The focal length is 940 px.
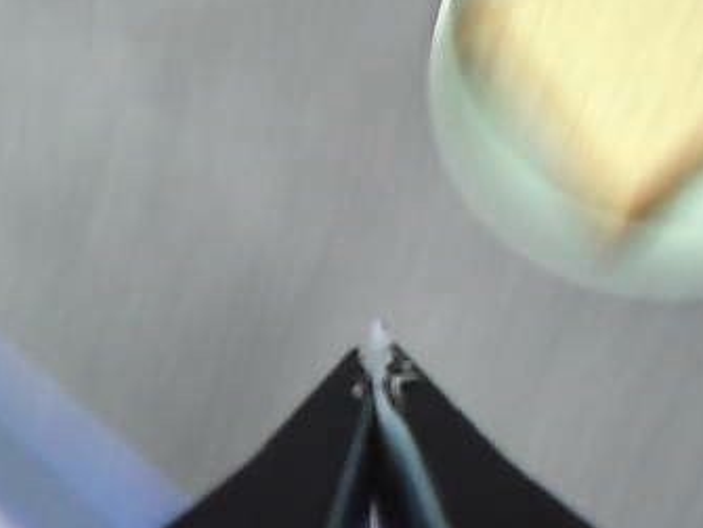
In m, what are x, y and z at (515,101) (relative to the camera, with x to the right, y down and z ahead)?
(0.068, -0.067, 0.385)

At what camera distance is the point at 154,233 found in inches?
16.65

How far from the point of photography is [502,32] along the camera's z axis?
39.7cm

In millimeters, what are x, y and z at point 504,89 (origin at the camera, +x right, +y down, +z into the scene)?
(64, -73, 389)

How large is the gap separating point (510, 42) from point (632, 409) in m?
0.160

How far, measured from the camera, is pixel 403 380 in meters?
0.119

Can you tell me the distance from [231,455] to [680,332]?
17.5 cm

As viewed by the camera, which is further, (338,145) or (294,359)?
(338,145)

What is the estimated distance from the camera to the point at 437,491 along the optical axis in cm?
9.2

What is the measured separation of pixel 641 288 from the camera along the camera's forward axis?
350mm

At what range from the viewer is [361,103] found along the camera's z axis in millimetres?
414

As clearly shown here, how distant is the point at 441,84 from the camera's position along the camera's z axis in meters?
0.401

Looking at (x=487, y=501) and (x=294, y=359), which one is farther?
(x=294, y=359)

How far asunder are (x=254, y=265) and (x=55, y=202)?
0.362 ft

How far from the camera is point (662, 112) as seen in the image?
0.367 metres

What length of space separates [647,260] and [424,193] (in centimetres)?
9.3

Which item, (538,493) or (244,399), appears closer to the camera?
(538,493)
